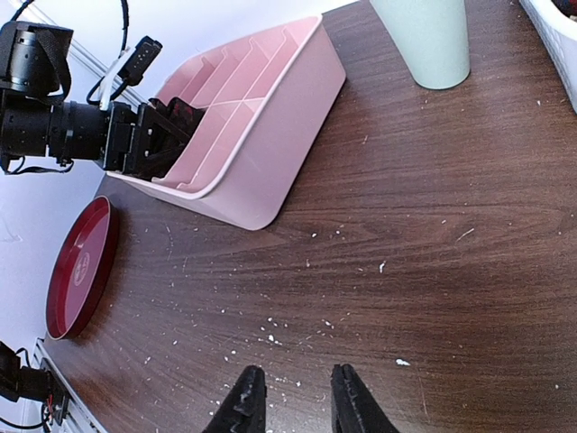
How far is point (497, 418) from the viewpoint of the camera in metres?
0.121

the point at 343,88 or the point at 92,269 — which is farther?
the point at 92,269

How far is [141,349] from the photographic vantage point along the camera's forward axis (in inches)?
11.98

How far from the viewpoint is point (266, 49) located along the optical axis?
0.350 metres

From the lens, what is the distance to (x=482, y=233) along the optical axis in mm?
178

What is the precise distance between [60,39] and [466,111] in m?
0.359

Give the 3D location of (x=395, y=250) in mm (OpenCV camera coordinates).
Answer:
(73, 25, 209)

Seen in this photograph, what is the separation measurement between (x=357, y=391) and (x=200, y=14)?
0.697 metres

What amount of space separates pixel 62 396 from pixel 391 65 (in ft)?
2.245

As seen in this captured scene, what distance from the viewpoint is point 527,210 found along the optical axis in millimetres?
165

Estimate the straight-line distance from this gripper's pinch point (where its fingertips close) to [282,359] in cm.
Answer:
13.4

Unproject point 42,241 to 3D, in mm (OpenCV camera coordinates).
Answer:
(-617, 66, 580)

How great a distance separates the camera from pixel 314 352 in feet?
0.672

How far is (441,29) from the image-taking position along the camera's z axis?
0.190 meters

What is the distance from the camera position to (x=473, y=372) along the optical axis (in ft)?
0.468

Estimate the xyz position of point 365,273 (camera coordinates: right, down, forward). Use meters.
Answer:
(0.052, 0.043, 0.214)

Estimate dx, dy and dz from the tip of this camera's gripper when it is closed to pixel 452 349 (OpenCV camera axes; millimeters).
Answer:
(95, 27, 65)

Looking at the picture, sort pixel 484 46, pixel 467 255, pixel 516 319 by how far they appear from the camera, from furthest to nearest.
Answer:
pixel 484 46, pixel 467 255, pixel 516 319

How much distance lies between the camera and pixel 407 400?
0.156 metres

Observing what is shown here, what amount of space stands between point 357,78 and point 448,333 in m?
0.278

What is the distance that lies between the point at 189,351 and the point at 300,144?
0.226 m

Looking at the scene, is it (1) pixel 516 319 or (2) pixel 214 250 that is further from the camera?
(2) pixel 214 250

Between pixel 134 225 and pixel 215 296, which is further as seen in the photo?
pixel 134 225

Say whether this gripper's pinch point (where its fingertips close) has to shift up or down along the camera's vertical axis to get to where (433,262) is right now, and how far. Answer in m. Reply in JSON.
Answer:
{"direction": "up", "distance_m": 0.022}

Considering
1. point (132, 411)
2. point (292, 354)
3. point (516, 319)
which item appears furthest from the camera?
point (132, 411)

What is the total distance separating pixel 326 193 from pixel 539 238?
176 millimetres

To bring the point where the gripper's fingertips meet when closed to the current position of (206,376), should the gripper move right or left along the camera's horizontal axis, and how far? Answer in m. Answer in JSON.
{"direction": "left", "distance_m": 0.080}
